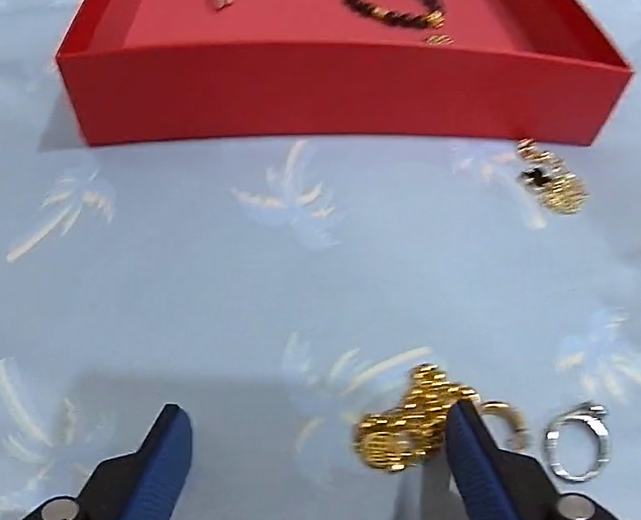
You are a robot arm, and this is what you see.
measured depth of the surface at column 392, row 355 - 14.3 cm
which nearer the surface at column 402, row 436 or the surface at column 503, row 223 - the surface at column 402, row 436
the surface at column 580, row 29 to the surface at column 503, row 223 straight line - 12.8 cm
distance camera to the surface at column 580, row 29 - 21.7 cm
3D distance between the surface at column 392, row 355 and the surface at column 64, row 448 - 9.5 cm
depth order the surface at column 64, row 448 vs the surface at column 236, row 299 - farther - the surface at column 236, row 299
the surface at column 341, row 486 z-depth - 11.7 cm
